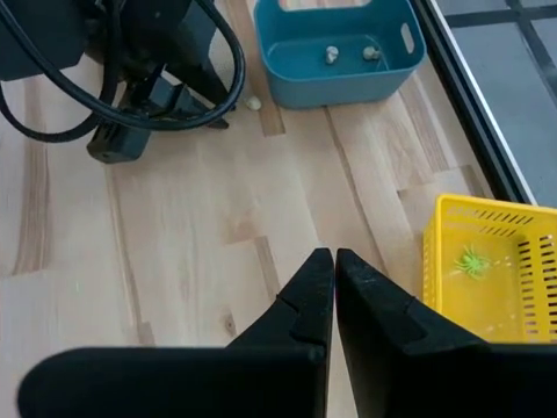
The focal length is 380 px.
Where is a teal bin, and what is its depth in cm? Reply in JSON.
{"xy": [311, 83], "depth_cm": 33.2}
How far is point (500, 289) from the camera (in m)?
0.339
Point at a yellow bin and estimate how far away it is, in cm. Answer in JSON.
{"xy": [512, 303], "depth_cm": 33.5}
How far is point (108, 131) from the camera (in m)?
0.272
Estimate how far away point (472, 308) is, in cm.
33.3
